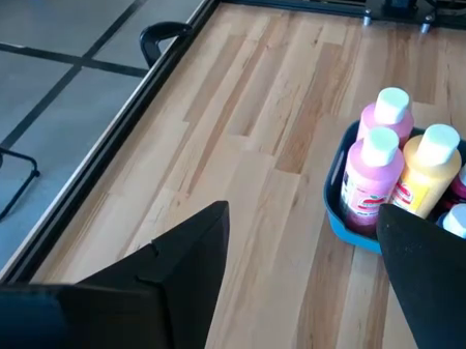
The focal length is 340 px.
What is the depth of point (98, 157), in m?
0.478
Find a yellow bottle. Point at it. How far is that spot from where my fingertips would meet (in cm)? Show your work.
Where the fingertips would meet: pixel (305, 223), depth ≈ 11.0 cm
Yellow bottle: pixel (432, 156), depth ≈ 27.1 cm
Ahead = object depth − fingertip depth = 27.1 − 11.0 = 16.1 cm
Right of the fingertips ≈ 11.8 cm
Down from the fingertips ≈ -2.6 cm
Distance = √(ahead² + right² + down²) = √(16.1² + 11.8² + (-2.6)²) = 20.1 cm
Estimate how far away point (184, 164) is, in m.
0.478
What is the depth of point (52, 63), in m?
2.022
